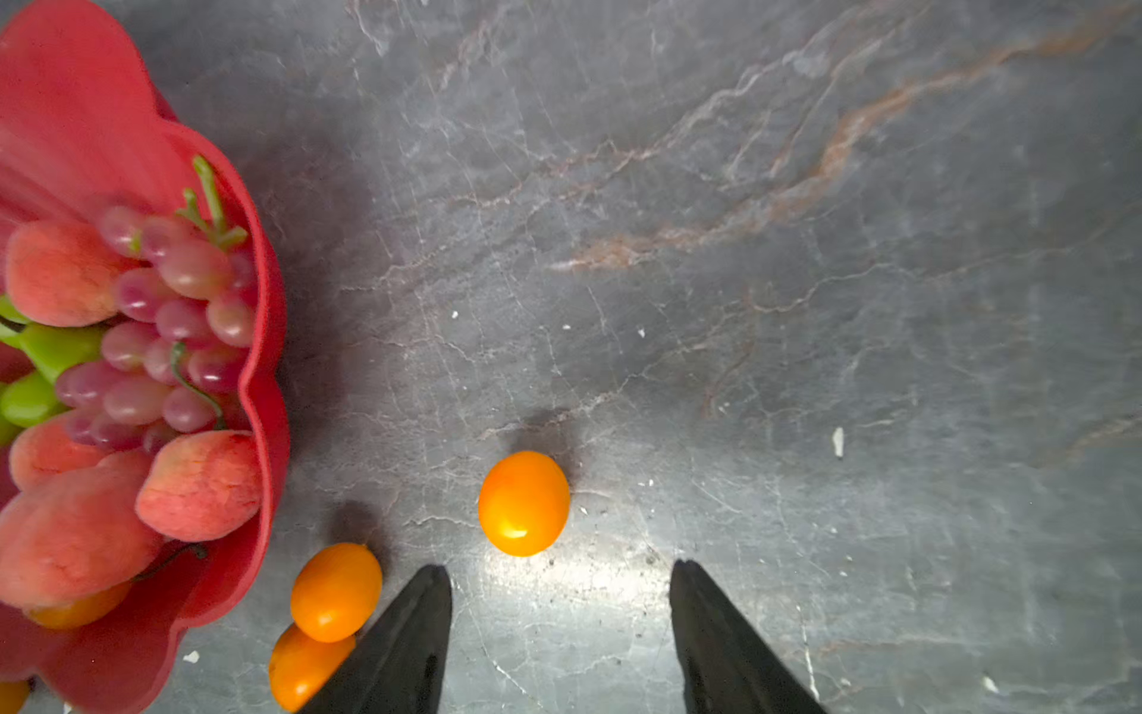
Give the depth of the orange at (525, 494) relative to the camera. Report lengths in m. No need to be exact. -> Around 0.13 m.
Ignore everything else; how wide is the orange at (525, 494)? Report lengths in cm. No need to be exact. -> Around 3 cm.
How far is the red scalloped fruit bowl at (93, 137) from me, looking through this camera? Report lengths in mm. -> Around 170 mm.
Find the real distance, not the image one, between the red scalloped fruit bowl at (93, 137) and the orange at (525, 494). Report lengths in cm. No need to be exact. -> Around 23 cm.
